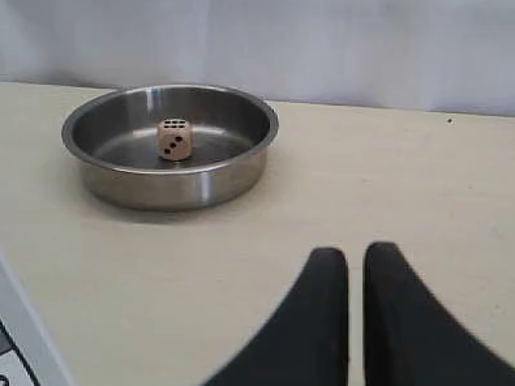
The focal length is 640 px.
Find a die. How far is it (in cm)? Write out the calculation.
Location: (172, 129)
Opposite edges: (157, 140), (191, 140)
Span in the image = 191 − 157 = 34 px
Actual span ≈ 2.9 cm
Distance from the camera = focal length × actual span / span in the image = 640 × 2.9 / 34 = 54.6 cm
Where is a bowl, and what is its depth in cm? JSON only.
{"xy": [110, 134], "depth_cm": 58.8}
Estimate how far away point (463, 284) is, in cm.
45.0
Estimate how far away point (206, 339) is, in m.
0.391
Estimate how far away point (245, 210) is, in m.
0.518
